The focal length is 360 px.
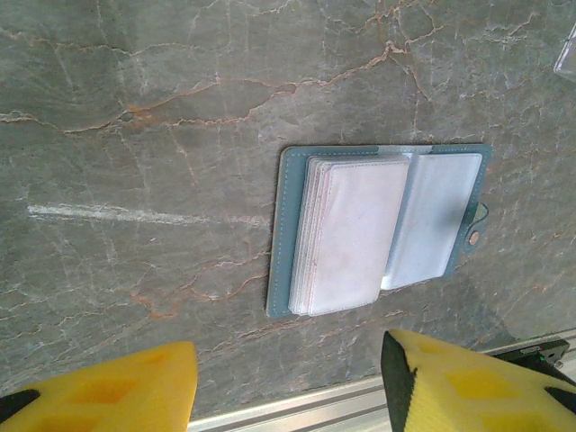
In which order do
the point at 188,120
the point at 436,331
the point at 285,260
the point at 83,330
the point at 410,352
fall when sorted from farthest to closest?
the point at 436,331 → the point at 285,260 → the point at 83,330 → the point at 188,120 → the point at 410,352

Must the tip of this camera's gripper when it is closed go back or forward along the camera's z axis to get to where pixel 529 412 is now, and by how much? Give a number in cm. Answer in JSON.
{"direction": "back", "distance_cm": 3.6}

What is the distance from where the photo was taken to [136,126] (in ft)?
0.465

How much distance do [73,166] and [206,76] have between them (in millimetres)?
64

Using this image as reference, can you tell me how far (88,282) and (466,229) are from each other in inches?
9.80

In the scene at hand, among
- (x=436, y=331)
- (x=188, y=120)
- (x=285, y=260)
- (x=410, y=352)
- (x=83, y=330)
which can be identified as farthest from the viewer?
(x=436, y=331)

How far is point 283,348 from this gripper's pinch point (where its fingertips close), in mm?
157

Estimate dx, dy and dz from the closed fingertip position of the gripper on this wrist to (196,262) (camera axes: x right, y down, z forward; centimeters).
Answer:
(-4.6, -1.1, 8.8)

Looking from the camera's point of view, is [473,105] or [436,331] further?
[436,331]

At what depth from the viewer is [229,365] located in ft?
0.736

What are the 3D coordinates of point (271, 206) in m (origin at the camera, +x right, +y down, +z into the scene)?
(-0.006, -0.005, 0.187)

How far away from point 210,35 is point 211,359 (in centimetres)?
17.6

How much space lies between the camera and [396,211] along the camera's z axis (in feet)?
0.661

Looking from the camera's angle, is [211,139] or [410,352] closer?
[410,352]

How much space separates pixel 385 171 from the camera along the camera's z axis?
7.38 inches

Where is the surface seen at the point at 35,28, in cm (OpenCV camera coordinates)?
(-8.2, -6.2, 11.6)

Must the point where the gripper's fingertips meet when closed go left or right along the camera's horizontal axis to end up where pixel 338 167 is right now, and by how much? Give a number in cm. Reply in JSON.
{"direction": "right", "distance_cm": 2.6}

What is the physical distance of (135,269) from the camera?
0.168 metres

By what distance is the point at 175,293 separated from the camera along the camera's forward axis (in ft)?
0.603

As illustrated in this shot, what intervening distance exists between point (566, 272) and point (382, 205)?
34.4cm

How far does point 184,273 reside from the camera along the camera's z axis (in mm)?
181

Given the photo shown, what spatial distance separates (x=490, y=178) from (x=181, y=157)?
224 mm

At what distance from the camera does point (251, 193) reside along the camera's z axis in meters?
0.178

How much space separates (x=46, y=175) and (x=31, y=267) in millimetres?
41

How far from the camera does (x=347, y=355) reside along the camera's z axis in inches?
10.92

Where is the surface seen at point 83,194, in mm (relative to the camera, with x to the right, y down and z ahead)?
(-82, -9, 144)

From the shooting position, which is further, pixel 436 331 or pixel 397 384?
pixel 436 331
